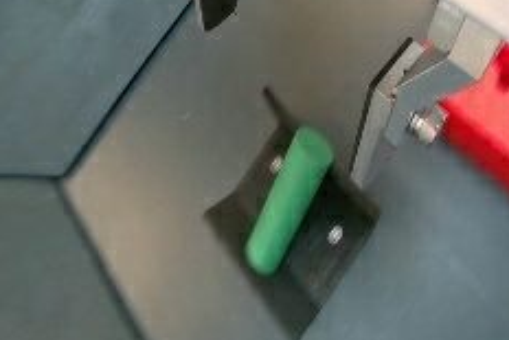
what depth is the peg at 271 millimeters
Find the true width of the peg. 30 millimeters
